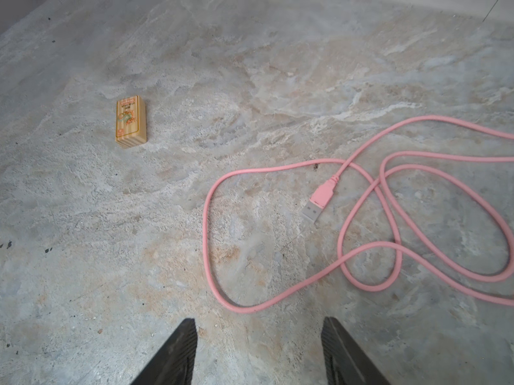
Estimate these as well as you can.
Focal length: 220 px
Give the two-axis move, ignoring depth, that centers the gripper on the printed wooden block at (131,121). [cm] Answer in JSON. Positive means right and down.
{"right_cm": -14.1, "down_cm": -5.8}
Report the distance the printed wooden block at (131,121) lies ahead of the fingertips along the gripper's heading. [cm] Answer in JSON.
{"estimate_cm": 20.3}
